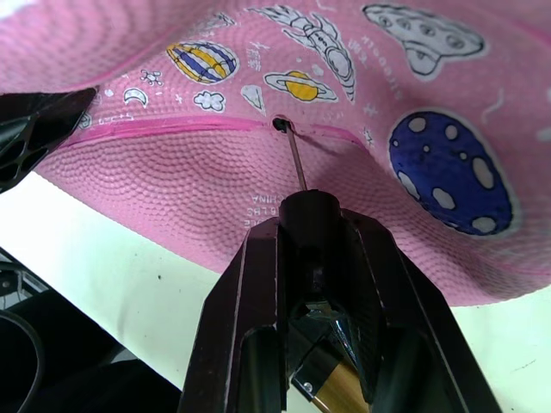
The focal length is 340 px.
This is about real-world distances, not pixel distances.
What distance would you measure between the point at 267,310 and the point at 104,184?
0.281 feet

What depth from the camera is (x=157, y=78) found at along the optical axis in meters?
0.101

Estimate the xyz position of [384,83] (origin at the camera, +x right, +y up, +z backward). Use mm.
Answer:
(21, 23, -65)

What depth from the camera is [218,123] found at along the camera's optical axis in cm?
11.0

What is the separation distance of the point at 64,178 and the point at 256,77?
0.266 feet

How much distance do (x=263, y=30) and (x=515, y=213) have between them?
0.205 ft

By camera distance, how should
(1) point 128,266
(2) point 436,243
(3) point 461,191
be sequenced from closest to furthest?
1. (3) point 461,191
2. (2) point 436,243
3. (1) point 128,266

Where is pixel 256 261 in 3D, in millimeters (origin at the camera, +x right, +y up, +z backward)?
(-4, -13, -73)

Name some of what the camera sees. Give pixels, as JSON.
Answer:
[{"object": "needle", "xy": [295, 156]}]

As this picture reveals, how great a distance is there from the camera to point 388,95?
6.7cm

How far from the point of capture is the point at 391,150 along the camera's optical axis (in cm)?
7.4

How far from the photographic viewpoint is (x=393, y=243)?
7.5 centimetres

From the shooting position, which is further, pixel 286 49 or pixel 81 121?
pixel 81 121

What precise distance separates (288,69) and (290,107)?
0.051 ft

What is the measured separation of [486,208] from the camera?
64 millimetres

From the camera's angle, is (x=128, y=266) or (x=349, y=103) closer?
(x=349, y=103)

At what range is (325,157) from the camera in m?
0.109

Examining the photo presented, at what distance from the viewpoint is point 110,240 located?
284mm
